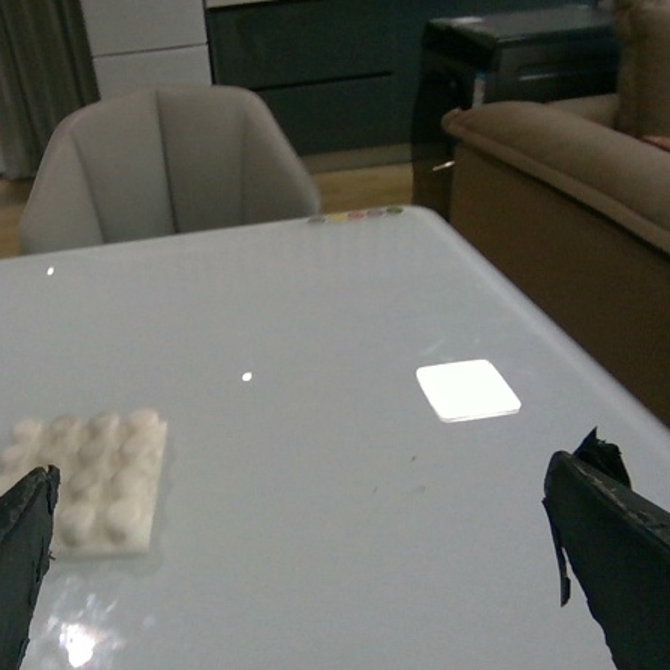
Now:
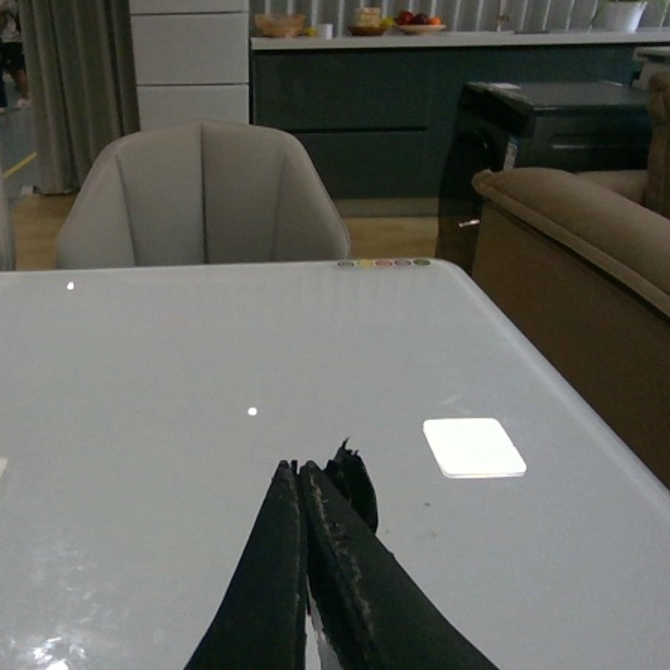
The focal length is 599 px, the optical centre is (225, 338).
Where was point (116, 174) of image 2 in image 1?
[73, 151]
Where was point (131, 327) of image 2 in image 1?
[102, 307]
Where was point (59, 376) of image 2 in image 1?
[32, 366]
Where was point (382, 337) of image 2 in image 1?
[361, 291]
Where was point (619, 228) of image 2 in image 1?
[594, 155]
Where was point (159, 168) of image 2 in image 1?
[118, 139]
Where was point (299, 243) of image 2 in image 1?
[269, 203]
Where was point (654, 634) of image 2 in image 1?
hidden
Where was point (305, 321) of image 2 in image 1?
[280, 282]
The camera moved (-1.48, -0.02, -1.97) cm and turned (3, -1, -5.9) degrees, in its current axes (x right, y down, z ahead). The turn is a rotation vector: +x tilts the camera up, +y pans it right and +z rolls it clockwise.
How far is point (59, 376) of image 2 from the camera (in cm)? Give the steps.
In image 1: (32, 366)
Lens distortion: small
Corrected for the turn = (32, 366) rotated by (-3, 1, 5.9) degrees = (39, 378)
Shift in x = 39 - 59 = -20 px
Pixels from centre = 39 - 225 = -186 px
Depth = (focal length * move right - pixels from centre * move ahead) / shift = (599 * (-1.48) - (-186) * (-1.97)) / (-20) = (-886.52 - 366.42) / (-20) = -1252.94 / (-20) = 62.6 cm
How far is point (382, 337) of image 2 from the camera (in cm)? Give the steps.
In image 1: (361, 291)
Lens distortion: small
Corrected for the turn = (361, 291) rotated by (-3, 1, 5.9) degrees = (374, 337)
Shift in x = 374 - 382 = -8 px, too small to triangulate
Depth ~ 69.7 cm
